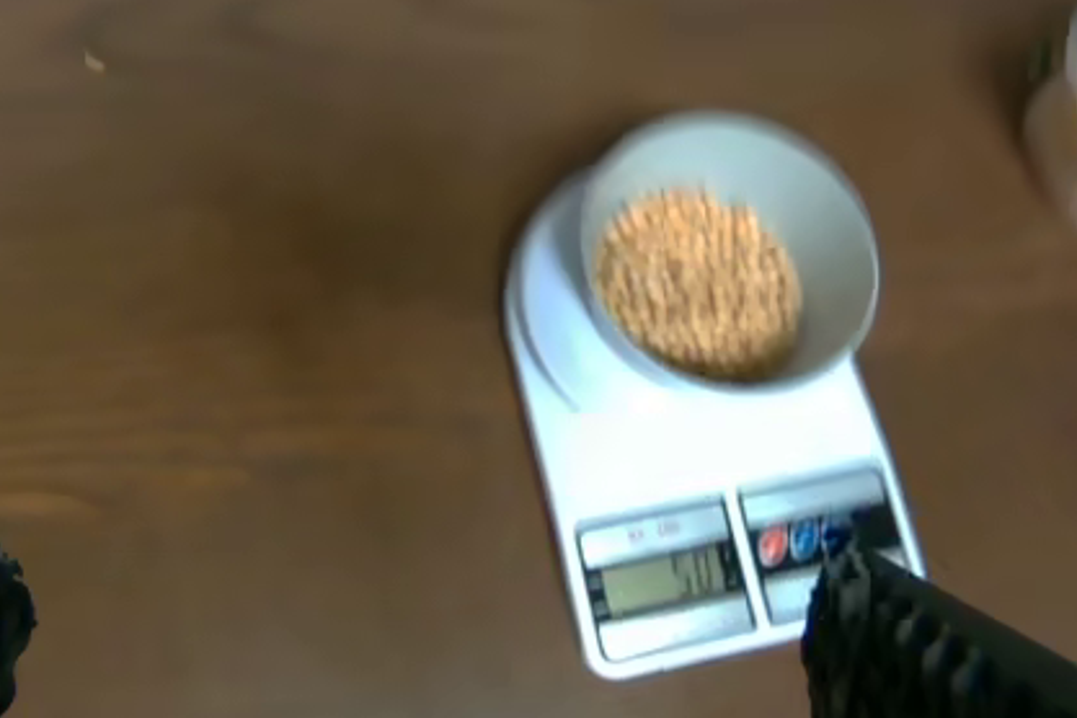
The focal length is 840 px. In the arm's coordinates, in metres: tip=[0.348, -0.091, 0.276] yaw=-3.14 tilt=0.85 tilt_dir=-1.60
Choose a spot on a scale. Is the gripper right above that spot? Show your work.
Scale: at (706, 481)
Spot straight below the gripper: (389, 632)
Offset right in the image ~ 0.135 m
Offset up in the image ~ 0.062 m
Image right, in the arm's axes = (cos(yaw), sin(yaw)) = (cos(-3.14), sin(-3.14)) = (-1.000, -0.002)
Image up, in the arm's axes = (-sin(yaw), cos(yaw)) = (0.002, -1.000)
Move = offset right * image right + offset up * image up = 0.135 * (-1.000, -0.002) + 0.062 * (0.002, -1.000) = (-0.135, -0.062) m
New position = tip + move = (0.348, -0.091) + (-0.135, -0.062) = (0.213, -0.153) m
Length of the move = sqrt((-0.135)**2 + (-0.062)**2) = 0.149 m
Lined up (within 0.02 m)? 0.149 >= 0.02, so no
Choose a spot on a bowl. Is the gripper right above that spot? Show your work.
Bowl: at (721, 153)
Spot straight below the gripper: (389, 632)
Offset right in the image ~ 0.137 m
Offset up in the image ~ 0.194 m
Image right, in the arm's axes = (cos(yaw), sin(yaw)) = (cos(-3.14), sin(-3.14)) = (-1.000, -0.002)
Image up, in the arm's axes = (-sin(yaw), cos(yaw)) = (0.002, -1.000)
Move = offset right * image right + offset up * image up = 0.137 * (-1.000, -0.002) + 0.194 * (0.002, -1.000) = (-0.137, -0.194) m
New position = tip + move = (0.348, -0.091) + (-0.137, -0.194) = (0.211, -0.285) m
Length of the move = sqrt((-0.137)**2 + (-0.194)**2) = 0.237 m
Lined up (within 0.02 m)? 0.237 >= 0.02, so no
